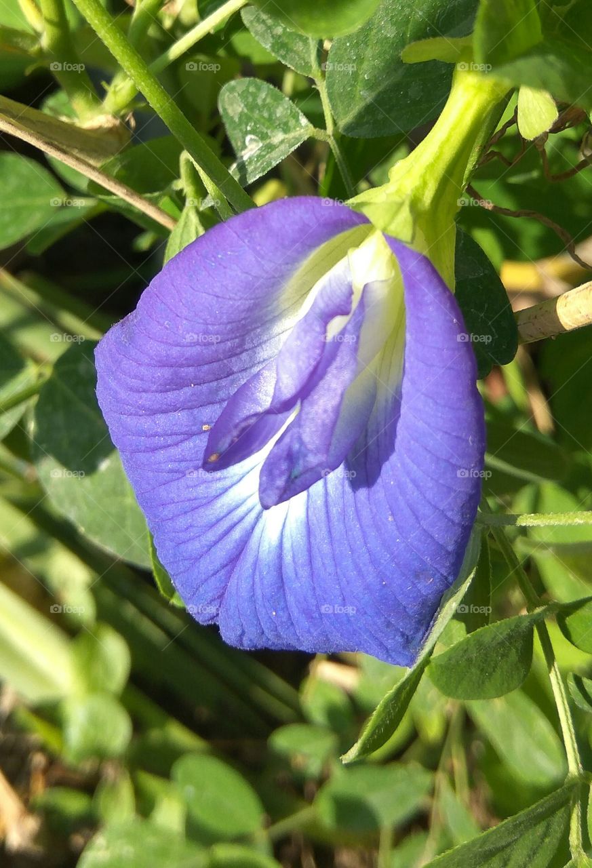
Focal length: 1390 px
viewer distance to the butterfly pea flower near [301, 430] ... 0.12 metres.
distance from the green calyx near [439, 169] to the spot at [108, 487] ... 0.08 metres.
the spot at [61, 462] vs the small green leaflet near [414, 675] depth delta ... 0.05 metres.
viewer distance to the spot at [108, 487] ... 0.18 metres.
